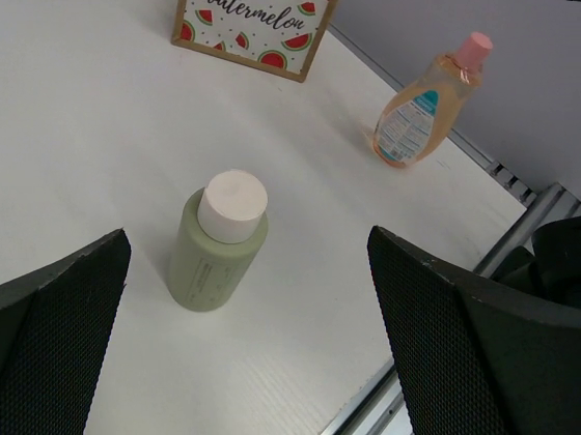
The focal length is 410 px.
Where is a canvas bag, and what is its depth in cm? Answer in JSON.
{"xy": [250, 10], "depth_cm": 54.6}
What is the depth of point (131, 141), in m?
0.466
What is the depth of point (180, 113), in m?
0.511
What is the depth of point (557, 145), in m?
0.631
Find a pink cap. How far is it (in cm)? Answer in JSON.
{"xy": [475, 49], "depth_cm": 42.9}
